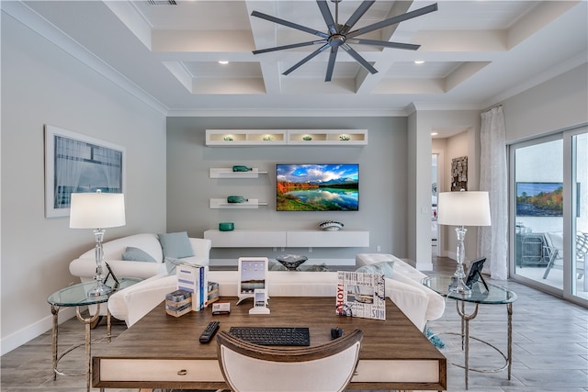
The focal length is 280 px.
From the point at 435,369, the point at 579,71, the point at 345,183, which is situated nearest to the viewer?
the point at 435,369

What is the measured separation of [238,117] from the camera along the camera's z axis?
5.27 meters

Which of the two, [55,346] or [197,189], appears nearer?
[55,346]

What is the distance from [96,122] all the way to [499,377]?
4.65 meters

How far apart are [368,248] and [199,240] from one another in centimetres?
307

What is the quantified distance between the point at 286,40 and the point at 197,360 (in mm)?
3126

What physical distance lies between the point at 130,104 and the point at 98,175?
51.9 inches

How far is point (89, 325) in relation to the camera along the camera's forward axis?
1786mm

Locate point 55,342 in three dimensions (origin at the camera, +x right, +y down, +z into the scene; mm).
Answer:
(-1676, 1033, 1982)

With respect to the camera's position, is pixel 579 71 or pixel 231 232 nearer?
pixel 579 71

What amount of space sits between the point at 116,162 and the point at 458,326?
4475 mm

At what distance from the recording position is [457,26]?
3.06m

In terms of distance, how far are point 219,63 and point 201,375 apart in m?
3.85

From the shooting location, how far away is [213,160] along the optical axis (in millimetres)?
5297

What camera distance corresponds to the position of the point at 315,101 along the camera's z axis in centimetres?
475

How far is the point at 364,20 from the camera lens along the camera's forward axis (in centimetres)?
297

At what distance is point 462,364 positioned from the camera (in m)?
2.21

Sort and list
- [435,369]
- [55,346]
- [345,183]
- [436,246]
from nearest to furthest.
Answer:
[435,369] < [55,346] < [345,183] < [436,246]

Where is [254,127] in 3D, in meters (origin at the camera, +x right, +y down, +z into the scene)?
(-0.75, -1.29, 5.26)

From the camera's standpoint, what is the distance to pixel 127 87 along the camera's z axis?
397cm

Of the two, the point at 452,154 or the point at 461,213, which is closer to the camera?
the point at 461,213

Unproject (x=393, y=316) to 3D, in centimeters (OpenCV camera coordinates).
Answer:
(50, 60, 142)

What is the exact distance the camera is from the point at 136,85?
4.09 m
